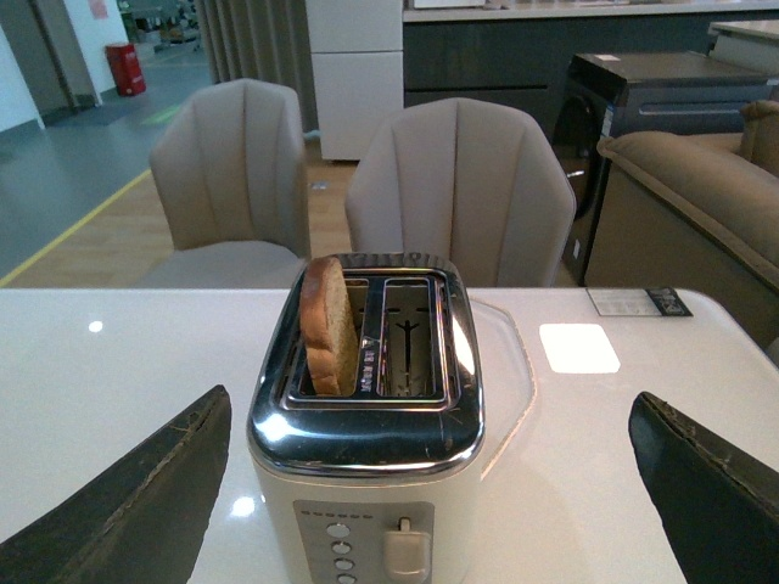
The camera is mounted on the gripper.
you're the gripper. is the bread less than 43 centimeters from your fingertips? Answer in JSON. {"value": true}
